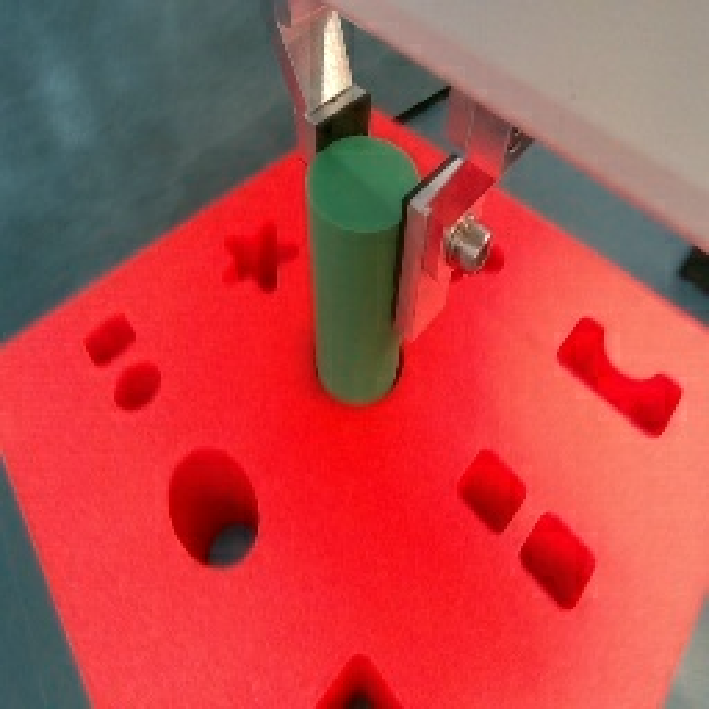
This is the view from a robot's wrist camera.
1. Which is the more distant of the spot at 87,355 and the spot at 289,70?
spot at 87,355
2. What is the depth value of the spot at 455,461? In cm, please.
15.2
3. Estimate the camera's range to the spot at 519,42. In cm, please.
6.5
